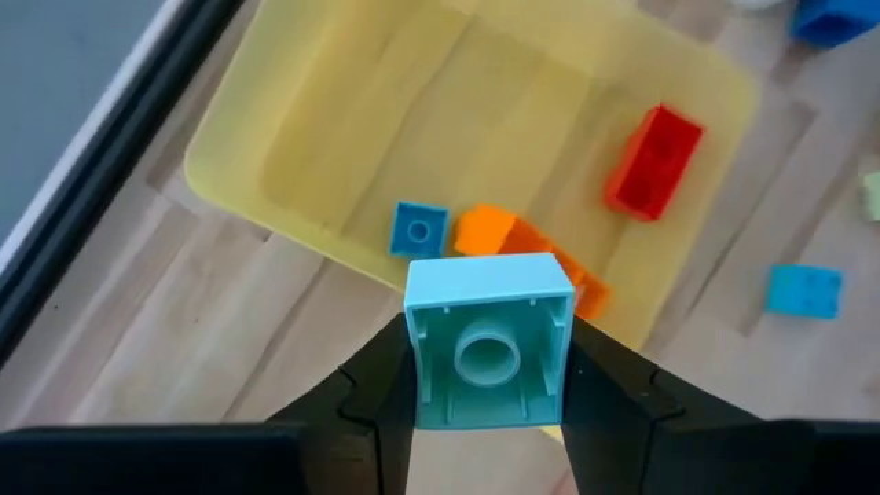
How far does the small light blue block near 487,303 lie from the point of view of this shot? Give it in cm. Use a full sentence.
The small light blue block near 487,303 lies at roughly 9.1 centimeters from the camera.
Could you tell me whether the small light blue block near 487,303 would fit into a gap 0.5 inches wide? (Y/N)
N
